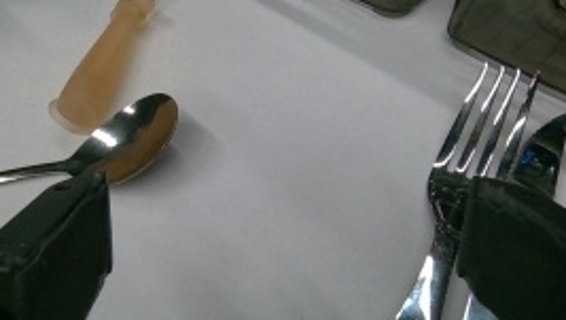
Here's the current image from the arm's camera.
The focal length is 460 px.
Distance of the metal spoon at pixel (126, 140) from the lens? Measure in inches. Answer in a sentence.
In camera coordinates, the metal spoon at pixel (126, 140) has a depth of 6.4 in.
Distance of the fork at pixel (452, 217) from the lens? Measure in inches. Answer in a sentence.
In camera coordinates, the fork at pixel (452, 217) has a depth of 6.1 in.
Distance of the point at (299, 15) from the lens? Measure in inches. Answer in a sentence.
In camera coordinates, the point at (299, 15) has a depth of 8.9 in.
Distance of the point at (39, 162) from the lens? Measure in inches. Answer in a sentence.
In camera coordinates, the point at (39, 162) has a depth of 7.0 in.
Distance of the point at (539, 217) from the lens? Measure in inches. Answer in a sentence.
In camera coordinates, the point at (539, 217) has a depth of 3.1 in.
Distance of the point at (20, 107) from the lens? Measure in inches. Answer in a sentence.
In camera coordinates, the point at (20, 107) has a depth of 7.8 in.
